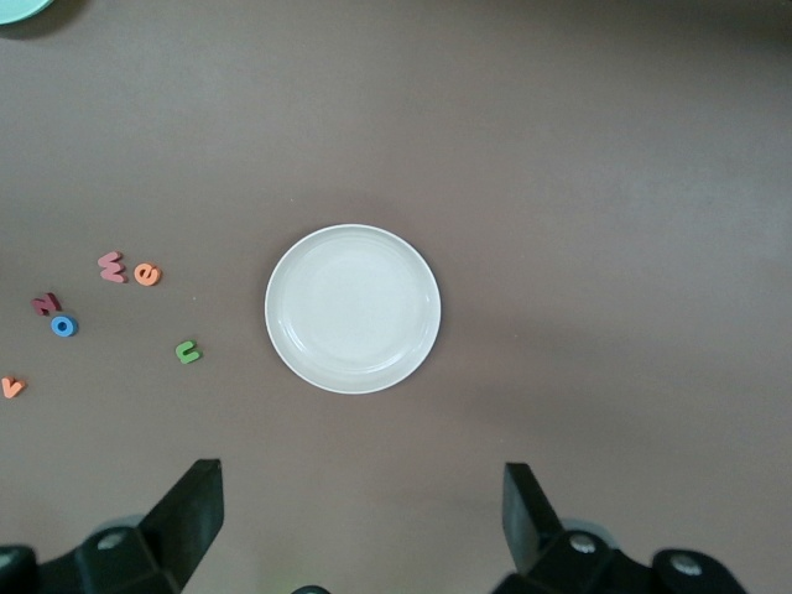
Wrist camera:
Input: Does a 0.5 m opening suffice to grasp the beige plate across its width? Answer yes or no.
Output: Yes.
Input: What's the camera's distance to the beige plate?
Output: About 0.562 m.
